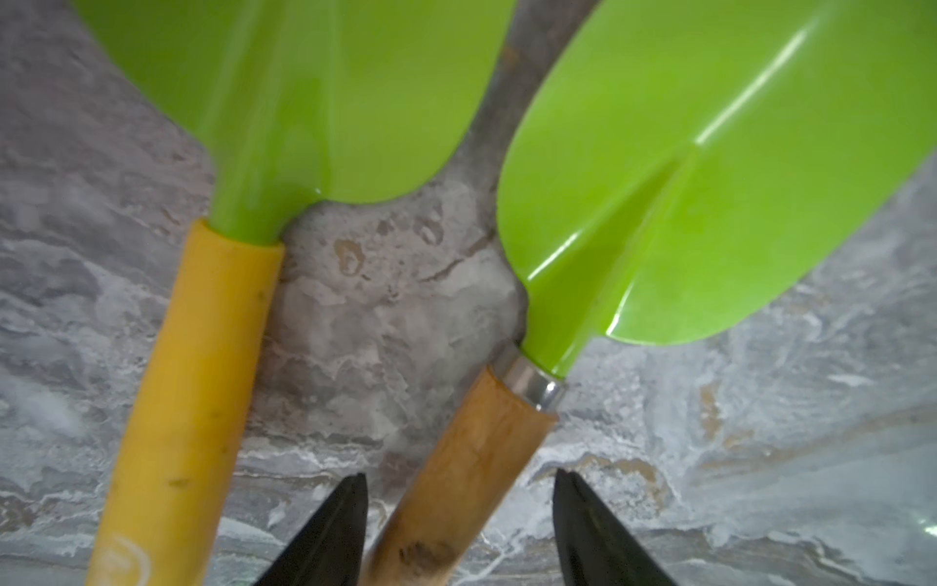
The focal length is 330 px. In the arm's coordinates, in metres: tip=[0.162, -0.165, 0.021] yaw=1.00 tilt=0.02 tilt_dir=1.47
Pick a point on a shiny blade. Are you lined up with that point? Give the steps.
Shiny blade: pixel (709, 177)
Where the gripper would land: (460, 485)
Error right in the picture ≈ 0.052 m
Error up in the picture ≈ 0.078 m
Picture right, in the arm's axes = (cos(yaw), sin(yaw)) = (cos(1.00), sin(1.00)) = (0.540, 0.841)
Picture up, in the arm's axes = (-sin(yaw), cos(yaw)) = (-0.841, 0.540)
Move = error right * picture right + error up * picture up = 0.052 * (0.540, 0.841) + 0.078 * (-0.841, 0.540) = (-0.038, 0.086) m
New position = tip + move = (0.162, -0.165) + (-0.038, 0.086) = (0.124, -0.079) m
Length of the move = sqrt((-0.038)^2 + 0.086^2) = 0.094 m
Lined up (within 0.02 m)? 0.094 >= 0.02, so no
